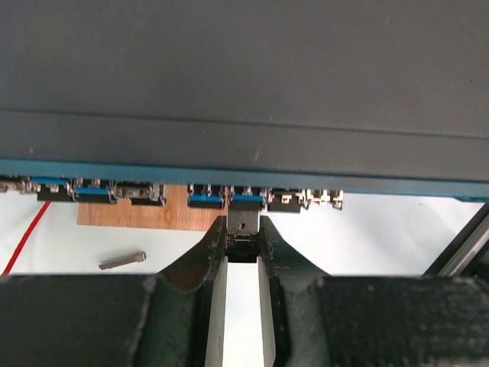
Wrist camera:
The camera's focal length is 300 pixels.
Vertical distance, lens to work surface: 40.9 cm.
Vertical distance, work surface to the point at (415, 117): 31.3 cm.
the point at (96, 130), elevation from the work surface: 30.8 cm.
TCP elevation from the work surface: 25.9 cm.
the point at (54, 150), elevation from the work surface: 30.7 cm.
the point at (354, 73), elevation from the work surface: 31.2 cm.
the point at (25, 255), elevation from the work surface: 0.0 cm.
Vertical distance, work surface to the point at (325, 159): 31.1 cm.
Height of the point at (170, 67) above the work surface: 30.9 cm.
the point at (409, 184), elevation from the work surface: 31.2 cm.
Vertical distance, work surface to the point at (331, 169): 31.1 cm.
